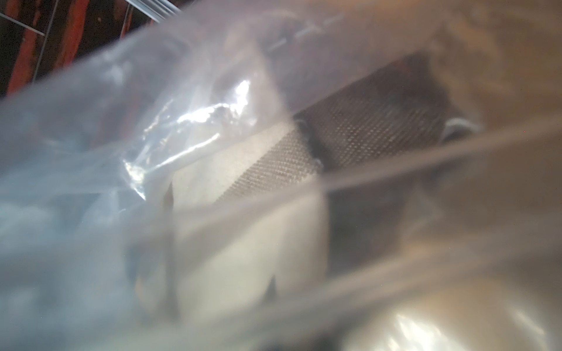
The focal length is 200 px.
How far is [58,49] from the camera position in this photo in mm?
467

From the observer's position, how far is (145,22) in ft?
1.89

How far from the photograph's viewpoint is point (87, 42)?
0.50 metres

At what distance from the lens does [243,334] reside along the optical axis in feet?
0.39

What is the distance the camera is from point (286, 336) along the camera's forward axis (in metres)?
0.11

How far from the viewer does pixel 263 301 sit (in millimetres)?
118

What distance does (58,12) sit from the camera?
18.16 inches

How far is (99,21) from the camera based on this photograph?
509 mm

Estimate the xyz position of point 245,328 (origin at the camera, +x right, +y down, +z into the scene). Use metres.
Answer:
(-0.022, 0.088, 0.119)

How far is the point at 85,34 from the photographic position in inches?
19.49
